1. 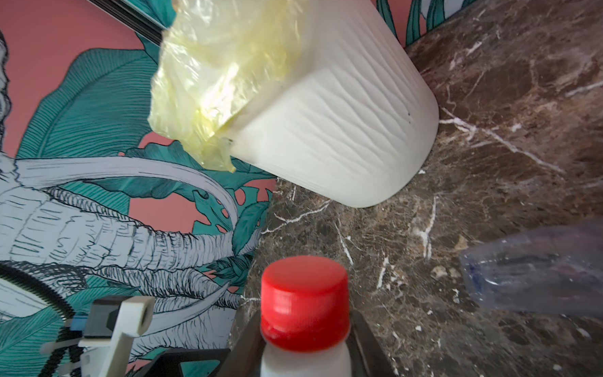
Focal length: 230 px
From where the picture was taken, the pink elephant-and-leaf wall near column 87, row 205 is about 500 millimetres away.
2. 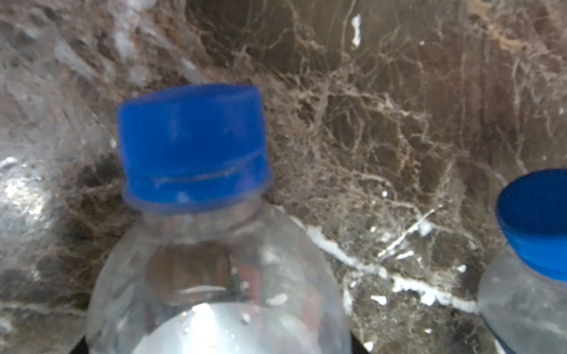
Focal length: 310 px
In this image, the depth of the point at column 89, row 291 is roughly 92 millimetres.
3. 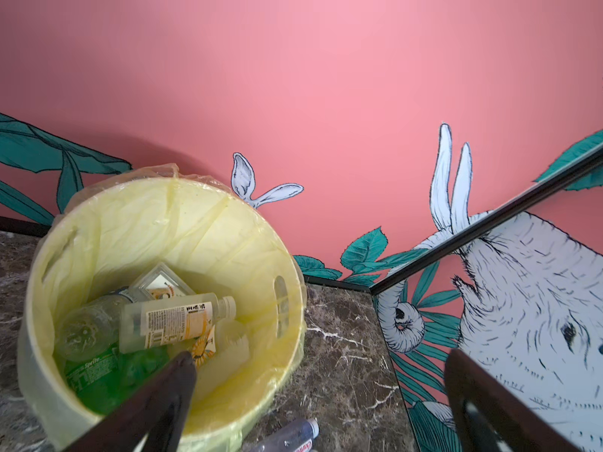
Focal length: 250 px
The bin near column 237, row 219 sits 396 millimetres from the camera.
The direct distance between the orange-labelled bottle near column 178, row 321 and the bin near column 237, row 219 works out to 156 millimetres.
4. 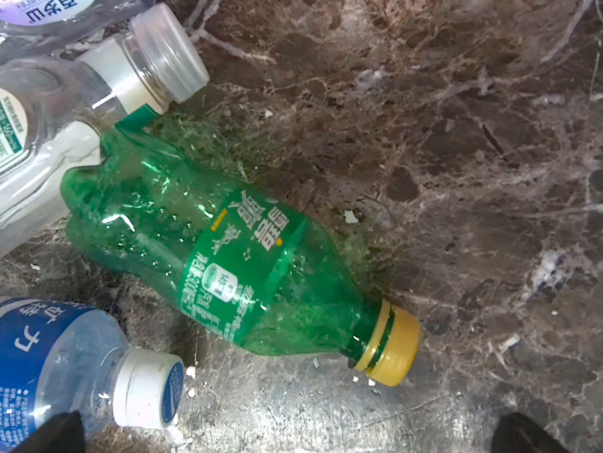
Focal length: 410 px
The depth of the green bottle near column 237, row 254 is 159 millimetres.
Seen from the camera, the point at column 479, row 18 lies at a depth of 208 millimetres.
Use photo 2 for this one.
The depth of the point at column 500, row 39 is 139 millimetres.
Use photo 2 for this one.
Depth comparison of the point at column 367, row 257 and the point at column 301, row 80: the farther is the point at column 367, row 257.
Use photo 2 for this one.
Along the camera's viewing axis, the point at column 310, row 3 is 100 millimetres out.
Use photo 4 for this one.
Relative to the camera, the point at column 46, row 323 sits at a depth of 178 millimetres.
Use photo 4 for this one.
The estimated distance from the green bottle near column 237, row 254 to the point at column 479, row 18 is 166 millimetres.
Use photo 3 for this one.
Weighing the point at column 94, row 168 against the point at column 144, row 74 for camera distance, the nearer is the point at column 144, row 74.
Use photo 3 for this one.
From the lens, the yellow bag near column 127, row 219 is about 333 millimetres away.
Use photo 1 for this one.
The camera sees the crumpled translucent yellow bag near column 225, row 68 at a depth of 172 millimetres.
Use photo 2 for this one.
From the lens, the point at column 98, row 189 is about 85 millimetres away.
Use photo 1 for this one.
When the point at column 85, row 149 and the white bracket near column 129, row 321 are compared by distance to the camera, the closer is the white bracket near column 129, row 321.
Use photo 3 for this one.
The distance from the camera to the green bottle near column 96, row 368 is 368 millimetres.
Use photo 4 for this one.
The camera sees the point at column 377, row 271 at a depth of 214 millimetres.
